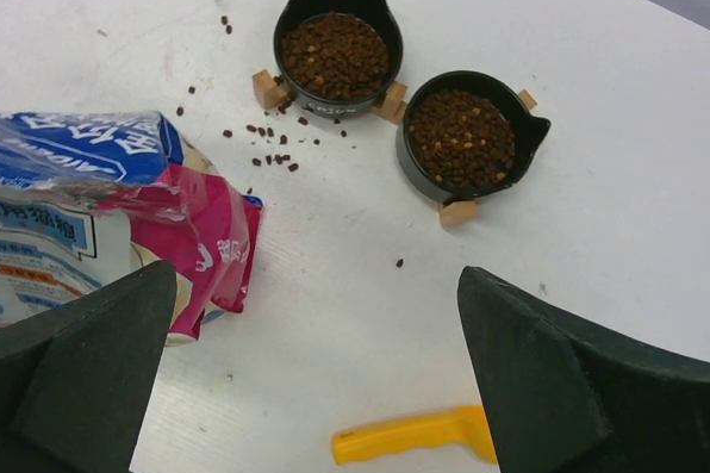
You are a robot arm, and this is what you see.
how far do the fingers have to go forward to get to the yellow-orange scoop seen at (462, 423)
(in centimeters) Something like 3.6 centimeters.
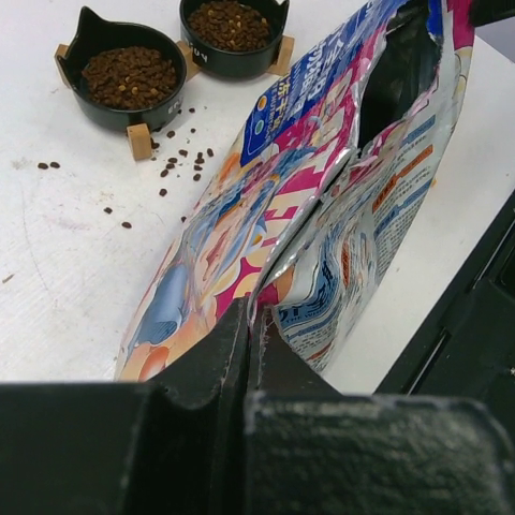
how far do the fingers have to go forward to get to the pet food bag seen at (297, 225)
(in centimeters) Something like 2.3 centimeters.
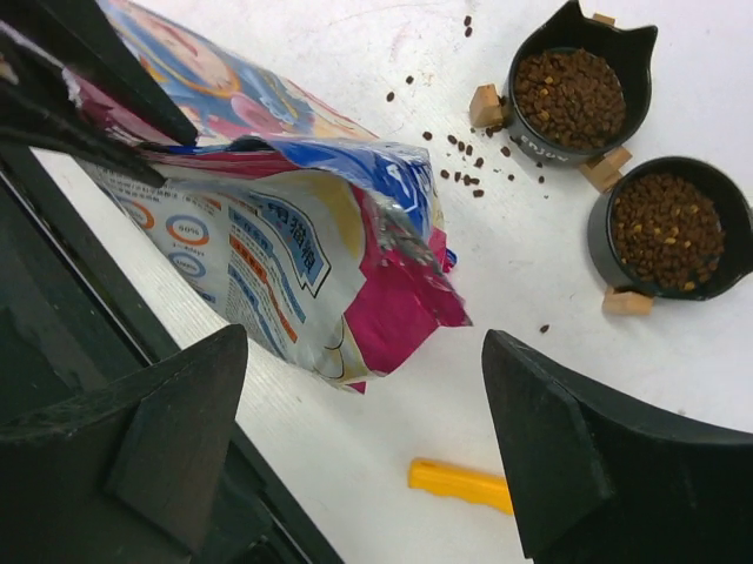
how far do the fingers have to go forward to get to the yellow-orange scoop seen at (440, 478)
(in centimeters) Something like 4.1 centimeters.
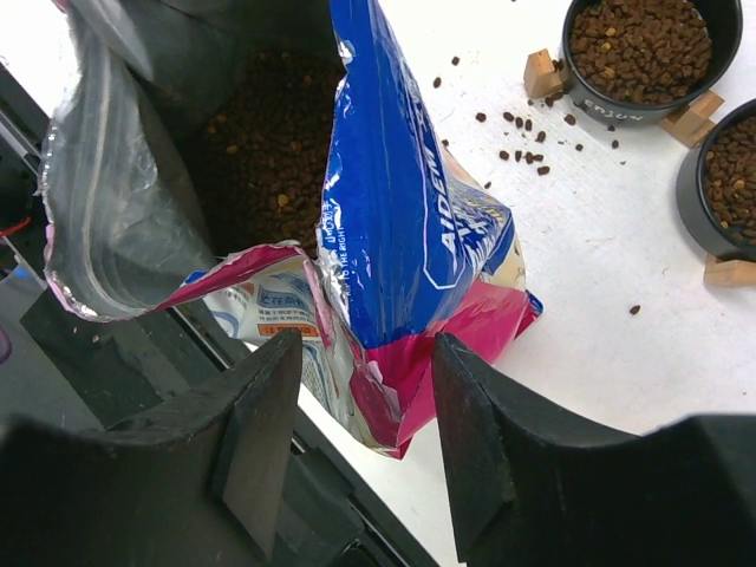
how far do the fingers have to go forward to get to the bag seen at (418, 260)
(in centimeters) Something like 1.0 centimeters.
